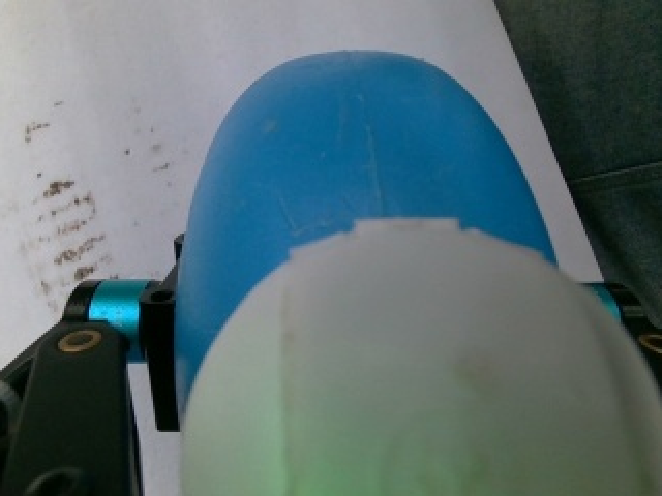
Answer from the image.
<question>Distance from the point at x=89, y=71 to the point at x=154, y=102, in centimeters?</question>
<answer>approximately 3.8 cm</answer>
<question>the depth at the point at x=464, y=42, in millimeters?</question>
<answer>approximately 227 mm</answer>
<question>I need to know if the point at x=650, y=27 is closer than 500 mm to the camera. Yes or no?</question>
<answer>yes</answer>
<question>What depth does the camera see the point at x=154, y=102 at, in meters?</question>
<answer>approximately 0.222 m</answer>
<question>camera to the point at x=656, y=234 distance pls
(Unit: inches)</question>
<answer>approximately 11.6 in</answer>
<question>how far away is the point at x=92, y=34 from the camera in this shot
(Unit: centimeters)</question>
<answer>approximately 22.2 cm</answer>
